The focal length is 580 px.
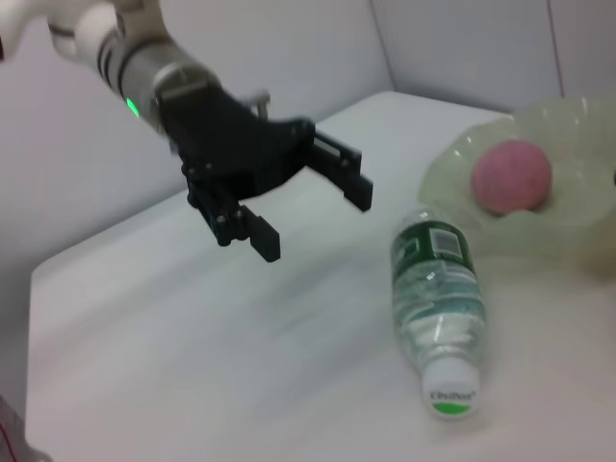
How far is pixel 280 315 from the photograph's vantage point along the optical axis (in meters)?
0.51

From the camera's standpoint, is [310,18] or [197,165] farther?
[310,18]

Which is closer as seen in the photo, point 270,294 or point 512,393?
point 512,393

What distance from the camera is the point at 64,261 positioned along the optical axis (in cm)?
79.9

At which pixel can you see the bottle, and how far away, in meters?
(439,289), 0.374 meters

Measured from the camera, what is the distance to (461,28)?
708 mm

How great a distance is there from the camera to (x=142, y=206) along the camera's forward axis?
0.87 meters

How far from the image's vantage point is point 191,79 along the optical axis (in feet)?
1.28

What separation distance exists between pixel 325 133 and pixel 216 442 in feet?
1.83

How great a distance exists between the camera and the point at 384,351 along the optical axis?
1.391ft

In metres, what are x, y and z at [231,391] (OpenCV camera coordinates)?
(-0.064, 0.122, 0.447)

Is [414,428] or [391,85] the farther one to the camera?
[391,85]

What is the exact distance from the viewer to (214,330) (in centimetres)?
52.6

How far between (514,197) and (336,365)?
0.674 ft

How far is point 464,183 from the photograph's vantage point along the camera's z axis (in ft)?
1.73

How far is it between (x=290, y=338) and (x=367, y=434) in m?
0.13

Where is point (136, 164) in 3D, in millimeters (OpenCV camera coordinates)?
(-259, -99, 849)

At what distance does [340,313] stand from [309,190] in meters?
0.27
